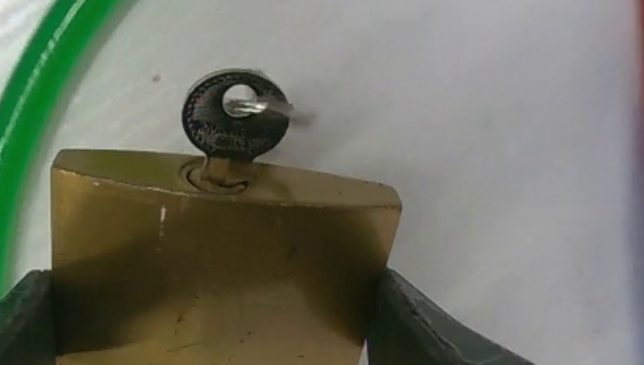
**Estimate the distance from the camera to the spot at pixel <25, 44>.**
16.4 cm

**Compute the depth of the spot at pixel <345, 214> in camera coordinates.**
12.8 cm

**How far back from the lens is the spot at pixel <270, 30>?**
17.8 cm

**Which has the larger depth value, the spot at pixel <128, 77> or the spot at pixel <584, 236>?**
the spot at pixel <584, 236>

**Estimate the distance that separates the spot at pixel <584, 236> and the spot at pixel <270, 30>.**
10.7 cm

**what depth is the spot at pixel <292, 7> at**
17.9 cm

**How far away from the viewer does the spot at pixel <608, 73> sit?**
20.0 cm

